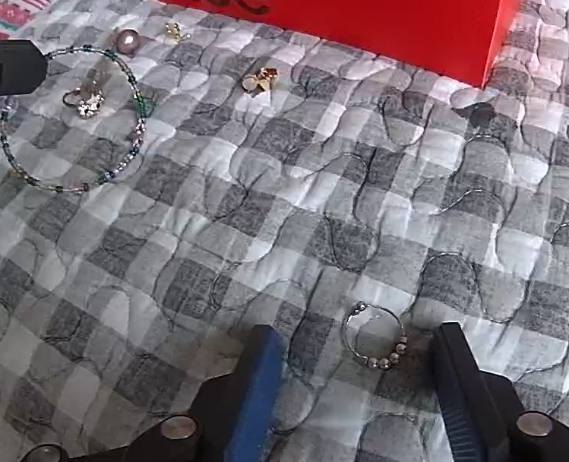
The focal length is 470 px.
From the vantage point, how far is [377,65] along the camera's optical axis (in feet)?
0.595

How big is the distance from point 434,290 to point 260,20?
0.152 meters

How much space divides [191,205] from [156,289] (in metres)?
0.031

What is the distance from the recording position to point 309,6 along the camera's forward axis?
182 mm

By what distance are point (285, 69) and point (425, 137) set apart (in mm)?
66

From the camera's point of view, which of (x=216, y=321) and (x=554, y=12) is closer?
(x=216, y=321)

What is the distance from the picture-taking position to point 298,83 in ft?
0.596

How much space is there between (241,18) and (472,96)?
0.118 m

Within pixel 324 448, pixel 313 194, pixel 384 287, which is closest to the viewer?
pixel 324 448

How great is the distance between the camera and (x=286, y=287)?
0.137 m

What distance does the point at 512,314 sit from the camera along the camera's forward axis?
4.74 inches

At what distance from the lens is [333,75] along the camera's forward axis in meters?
0.180

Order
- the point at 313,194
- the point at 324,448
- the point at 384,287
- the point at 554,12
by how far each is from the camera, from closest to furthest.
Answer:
the point at 324,448
the point at 384,287
the point at 313,194
the point at 554,12

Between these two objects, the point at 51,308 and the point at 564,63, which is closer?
the point at 51,308

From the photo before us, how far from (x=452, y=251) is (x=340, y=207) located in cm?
3.8

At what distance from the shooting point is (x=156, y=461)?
0.071 m

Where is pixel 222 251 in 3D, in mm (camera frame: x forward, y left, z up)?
(146, 20, -7)

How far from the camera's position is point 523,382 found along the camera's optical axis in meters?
0.110

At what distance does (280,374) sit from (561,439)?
7.3 centimetres

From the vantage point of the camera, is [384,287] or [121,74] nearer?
[384,287]

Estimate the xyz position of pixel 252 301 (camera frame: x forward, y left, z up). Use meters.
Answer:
(0.136, 0.010, -0.021)

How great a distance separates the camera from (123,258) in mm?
150

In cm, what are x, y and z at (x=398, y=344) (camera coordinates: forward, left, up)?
(12.2, -3.0, -3.1)
